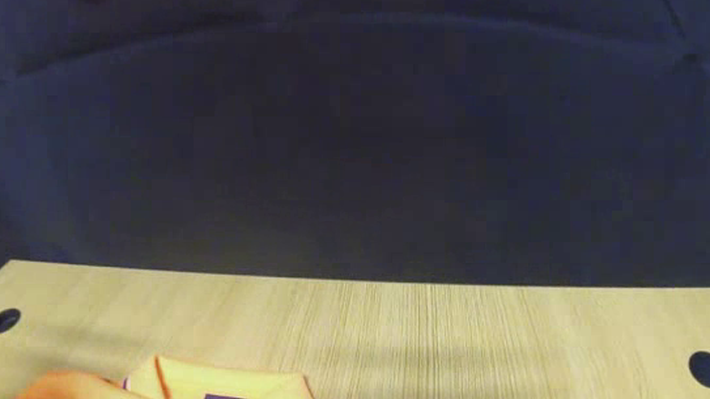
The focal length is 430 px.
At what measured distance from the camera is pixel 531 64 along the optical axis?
28.6cm

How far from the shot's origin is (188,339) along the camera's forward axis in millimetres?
356

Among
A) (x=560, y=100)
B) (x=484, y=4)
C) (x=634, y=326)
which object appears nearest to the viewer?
(x=484, y=4)

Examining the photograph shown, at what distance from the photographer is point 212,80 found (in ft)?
1.066

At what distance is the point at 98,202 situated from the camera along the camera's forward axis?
1.365 ft

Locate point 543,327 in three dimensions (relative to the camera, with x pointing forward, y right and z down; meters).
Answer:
(0.352, 0.182, 0.128)

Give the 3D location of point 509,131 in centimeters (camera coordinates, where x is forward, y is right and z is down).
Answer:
(32.3, 12.5, -6.5)

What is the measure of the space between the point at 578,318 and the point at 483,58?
0.929ft

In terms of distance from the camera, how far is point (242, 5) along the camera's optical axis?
0.284 meters

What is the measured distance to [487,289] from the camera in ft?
1.346

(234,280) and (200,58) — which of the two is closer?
(200,58)

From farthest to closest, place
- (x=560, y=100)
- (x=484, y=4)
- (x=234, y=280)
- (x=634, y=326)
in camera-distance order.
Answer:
(x=234, y=280) > (x=634, y=326) > (x=560, y=100) > (x=484, y=4)

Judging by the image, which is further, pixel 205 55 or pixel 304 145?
pixel 304 145

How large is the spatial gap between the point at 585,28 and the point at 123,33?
36.9 cm

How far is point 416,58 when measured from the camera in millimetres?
299

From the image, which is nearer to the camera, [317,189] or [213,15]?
[213,15]

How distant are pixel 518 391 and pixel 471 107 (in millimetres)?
254

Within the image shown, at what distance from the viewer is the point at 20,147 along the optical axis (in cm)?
37.6

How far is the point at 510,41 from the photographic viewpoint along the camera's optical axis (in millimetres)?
278

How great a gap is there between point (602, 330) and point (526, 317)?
82 millimetres

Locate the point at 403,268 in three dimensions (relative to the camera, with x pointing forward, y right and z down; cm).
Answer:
(42.1, 5.0, 7.9)

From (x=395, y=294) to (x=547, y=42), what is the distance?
299 millimetres

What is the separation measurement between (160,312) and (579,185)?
1.438 ft
